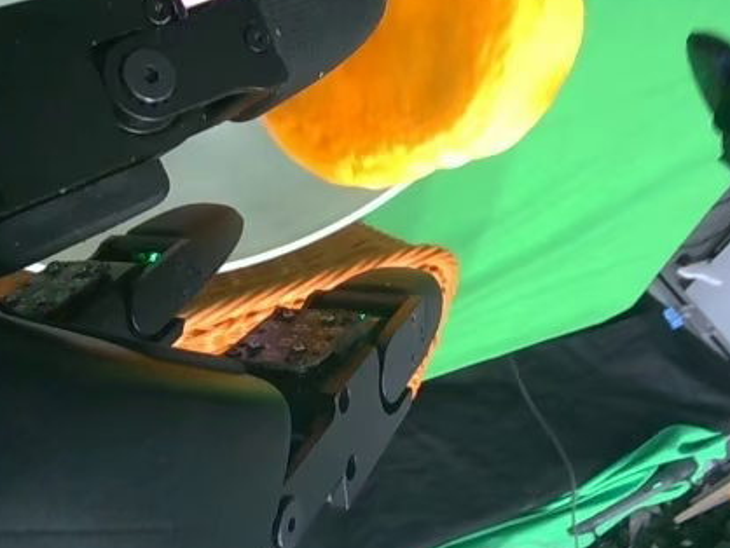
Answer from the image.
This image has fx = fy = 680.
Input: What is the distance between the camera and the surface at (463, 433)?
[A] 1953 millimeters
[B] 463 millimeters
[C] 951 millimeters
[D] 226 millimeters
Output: C
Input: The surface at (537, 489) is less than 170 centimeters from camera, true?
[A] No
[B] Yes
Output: B
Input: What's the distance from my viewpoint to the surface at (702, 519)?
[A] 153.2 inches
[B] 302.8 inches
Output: A
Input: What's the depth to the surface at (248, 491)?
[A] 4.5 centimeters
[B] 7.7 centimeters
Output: B
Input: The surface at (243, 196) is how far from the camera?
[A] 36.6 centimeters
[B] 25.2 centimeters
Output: B
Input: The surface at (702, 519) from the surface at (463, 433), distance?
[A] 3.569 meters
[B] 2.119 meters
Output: A
